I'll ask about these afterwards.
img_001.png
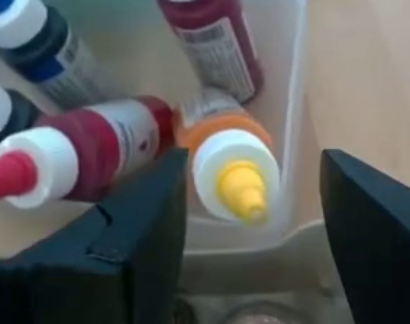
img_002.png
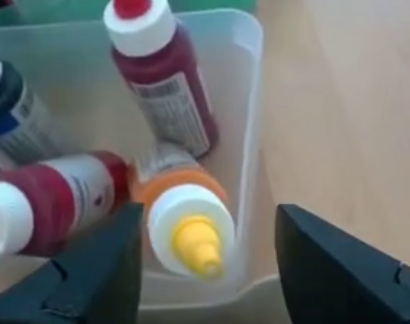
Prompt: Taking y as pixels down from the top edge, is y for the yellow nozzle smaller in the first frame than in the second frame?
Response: yes

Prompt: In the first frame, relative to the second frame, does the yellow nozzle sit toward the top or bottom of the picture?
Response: top

